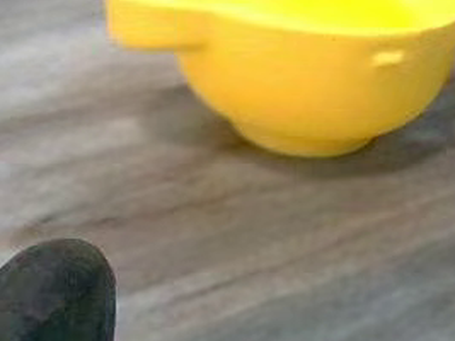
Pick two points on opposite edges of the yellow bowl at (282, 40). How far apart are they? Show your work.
Actual size ~ 11.2 cm
Opposite edges: (107, 12), (451, 67)
Apparent size = sqrt((451 - 107)**2 + (67 - 12)**2) = 348 px
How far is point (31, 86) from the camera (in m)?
0.279
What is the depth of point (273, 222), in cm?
22.3
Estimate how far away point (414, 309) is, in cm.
19.7
